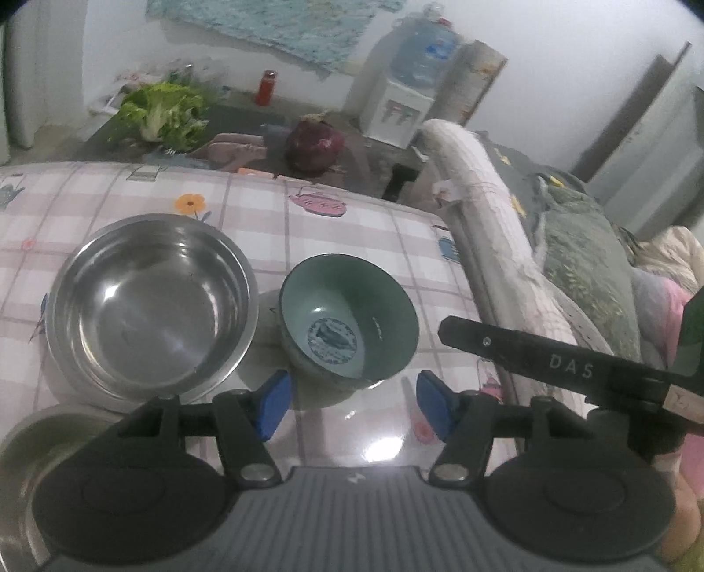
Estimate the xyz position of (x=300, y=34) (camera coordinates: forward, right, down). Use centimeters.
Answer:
(132.2, -28.4, -142.8)

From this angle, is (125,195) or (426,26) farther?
(426,26)

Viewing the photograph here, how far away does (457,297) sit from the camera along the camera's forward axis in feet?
1.305

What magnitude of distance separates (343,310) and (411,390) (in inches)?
3.80

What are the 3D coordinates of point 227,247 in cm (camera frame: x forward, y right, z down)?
(25.4, -10.4, -4.3)

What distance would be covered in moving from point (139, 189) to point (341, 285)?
0.265 m

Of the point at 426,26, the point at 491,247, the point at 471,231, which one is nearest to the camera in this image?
the point at 491,247

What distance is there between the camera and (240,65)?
1421 millimetres

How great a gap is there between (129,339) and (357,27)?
187.0cm

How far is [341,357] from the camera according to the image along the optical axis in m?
0.281

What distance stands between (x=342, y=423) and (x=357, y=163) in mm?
497

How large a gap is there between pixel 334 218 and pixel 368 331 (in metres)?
0.169

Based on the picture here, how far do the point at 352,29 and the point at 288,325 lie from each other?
183.3cm

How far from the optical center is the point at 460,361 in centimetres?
33.6

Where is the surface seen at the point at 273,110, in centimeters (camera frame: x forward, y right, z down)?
(152.4, -42.9, -102.4)

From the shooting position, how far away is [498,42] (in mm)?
1285

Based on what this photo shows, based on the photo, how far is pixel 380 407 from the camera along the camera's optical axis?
0.896ft

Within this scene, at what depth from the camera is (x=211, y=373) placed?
0.194m

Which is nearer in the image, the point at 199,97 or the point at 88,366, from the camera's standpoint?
the point at 88,366

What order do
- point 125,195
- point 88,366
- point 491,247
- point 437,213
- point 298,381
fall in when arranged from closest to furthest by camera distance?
point 88,366 < point 298,381 < point 125,195 < point 491,247 < point 437,213

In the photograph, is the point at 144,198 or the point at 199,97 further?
the point at 199,97

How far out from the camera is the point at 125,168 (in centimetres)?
32.0

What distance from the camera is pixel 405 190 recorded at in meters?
0.796
